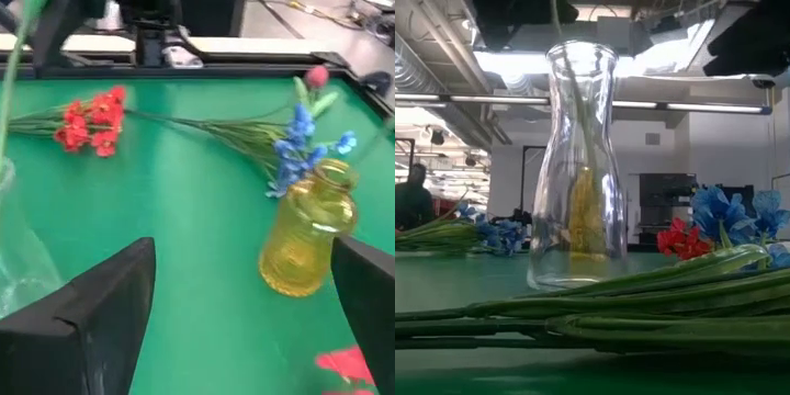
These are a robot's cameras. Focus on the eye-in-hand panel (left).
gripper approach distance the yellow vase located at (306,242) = 152 millimetres
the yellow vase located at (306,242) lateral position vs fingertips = right 69 millimetres
